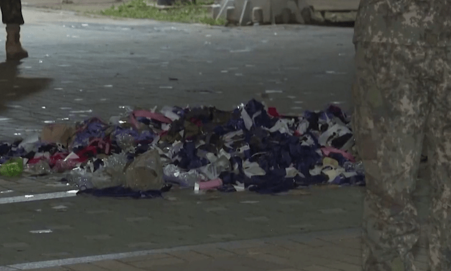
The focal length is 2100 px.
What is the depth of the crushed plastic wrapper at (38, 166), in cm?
1458.6
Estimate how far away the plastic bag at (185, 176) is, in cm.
1364.1
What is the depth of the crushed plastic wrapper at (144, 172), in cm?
1331.2
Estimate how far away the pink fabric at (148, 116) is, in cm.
1615.6
